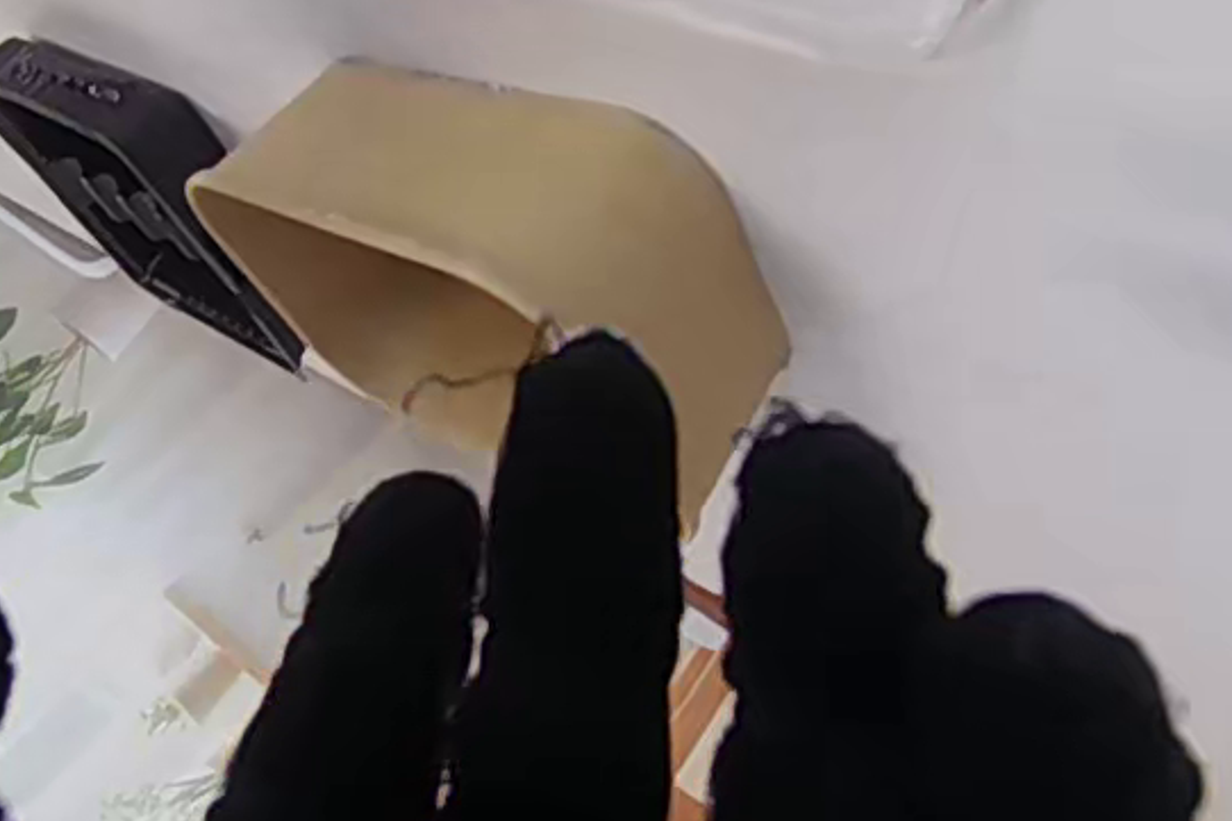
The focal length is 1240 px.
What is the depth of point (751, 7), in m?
0.222
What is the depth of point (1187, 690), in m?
0.321
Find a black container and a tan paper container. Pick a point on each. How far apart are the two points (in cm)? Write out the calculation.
Black container: pixel (92, 121), depth: about 43.3 cm
Tan paper container: pixel (455, 219), depth: about 27.3 cm
Difference across the image: about 14.7 cm
Depth difference = 43.3 - 27.3 = 16.0 cm
Straight-line distance = sqrt(difference across the image^2 + depth difference^2) = sqrt(14.7^2 + 16.0^2) = 21.7 cm
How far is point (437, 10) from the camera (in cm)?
29.0
